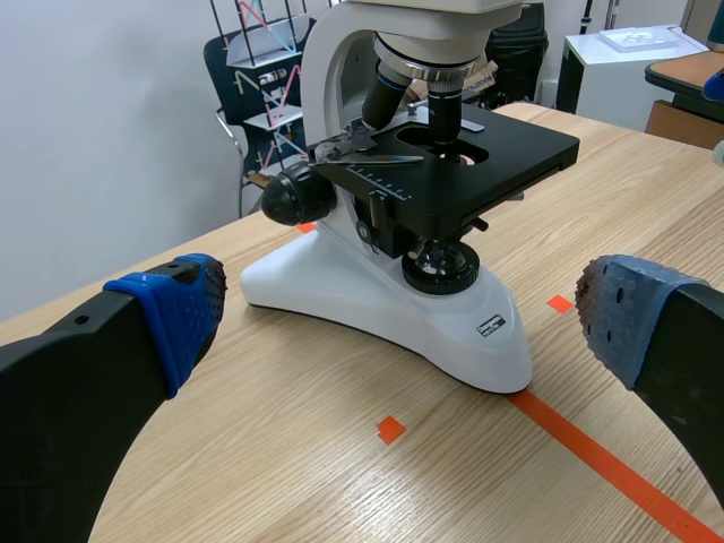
Tell me the distance from the viewpoint to the surface at [0, 294]. Report lengths in mm. 1172
Camera-to-surface at [36, 258] range in mm? 1209
From where the camera stands, is the surface at [132, 189] or the surface at [692, 167] closer? surface at [692, 167]
Where along the depth axis is the surface at [551, 187], counting from the camera in mm? 607
Compared with the surface at [118, 85], is the surface at [390, 22] closer to the camera? yes
